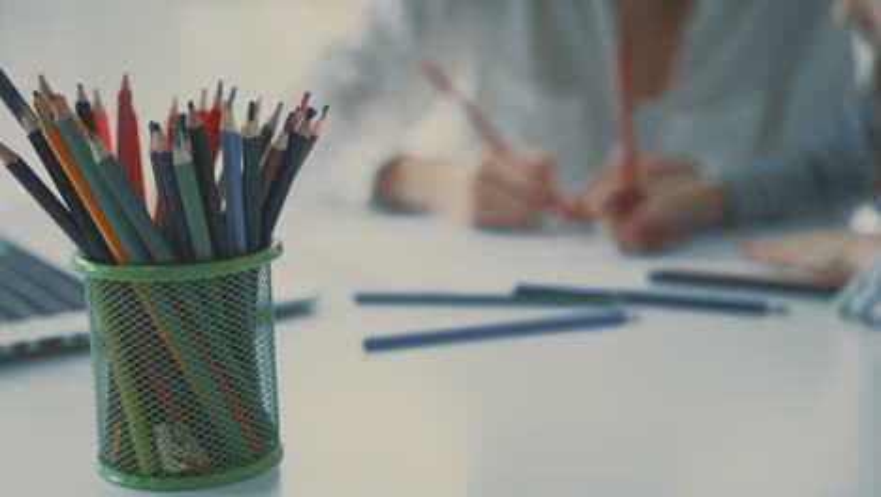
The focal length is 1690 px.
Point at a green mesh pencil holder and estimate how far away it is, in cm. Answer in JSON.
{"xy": [183, 371], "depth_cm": 75.6}
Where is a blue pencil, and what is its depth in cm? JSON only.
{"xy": [656, 298], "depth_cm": 103.6}
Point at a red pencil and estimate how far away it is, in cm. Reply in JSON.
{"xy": [625, 125], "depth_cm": 123.4}
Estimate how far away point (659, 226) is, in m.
1.20
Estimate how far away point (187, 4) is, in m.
1.44
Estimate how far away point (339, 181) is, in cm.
138.2
